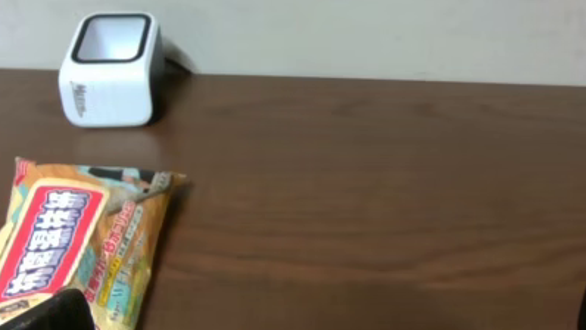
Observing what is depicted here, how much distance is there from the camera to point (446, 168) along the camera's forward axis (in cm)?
42.4

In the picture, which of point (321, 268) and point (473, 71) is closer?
point (321, 268)

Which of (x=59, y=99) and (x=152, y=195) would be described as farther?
(x=59, y=99)

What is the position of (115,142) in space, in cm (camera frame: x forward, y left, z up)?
(47.8, 17.1, 2.3)

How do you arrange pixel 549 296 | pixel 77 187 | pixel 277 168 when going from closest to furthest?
1. pixel 549 296
2. pixel 77 187
3. pixel 277 168

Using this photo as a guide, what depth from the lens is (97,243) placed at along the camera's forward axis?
29.4 cm

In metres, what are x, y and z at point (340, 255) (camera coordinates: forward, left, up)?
(0.334, -0.034, -0.063)

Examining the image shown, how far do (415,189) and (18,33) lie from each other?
20.90 inches

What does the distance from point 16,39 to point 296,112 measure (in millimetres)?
379

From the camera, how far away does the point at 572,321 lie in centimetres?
27.9

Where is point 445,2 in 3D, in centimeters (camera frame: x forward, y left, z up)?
(54.2, -17.9, 19.0)

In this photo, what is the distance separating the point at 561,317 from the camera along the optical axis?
28.1 centimetres

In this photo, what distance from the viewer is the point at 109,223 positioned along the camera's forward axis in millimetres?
307

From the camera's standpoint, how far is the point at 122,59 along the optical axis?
487 millimetres

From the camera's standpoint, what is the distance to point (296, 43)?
58.8cm

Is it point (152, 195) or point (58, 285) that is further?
point (152, 195)

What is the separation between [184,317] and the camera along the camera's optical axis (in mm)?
296

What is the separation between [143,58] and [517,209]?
0.38 m

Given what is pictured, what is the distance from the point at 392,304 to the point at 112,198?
0.19 meters

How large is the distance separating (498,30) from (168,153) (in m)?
0.40

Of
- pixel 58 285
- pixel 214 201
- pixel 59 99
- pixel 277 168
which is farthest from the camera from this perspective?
pixel 59 99

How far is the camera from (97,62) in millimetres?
483

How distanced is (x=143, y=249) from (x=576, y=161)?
15.06 inches
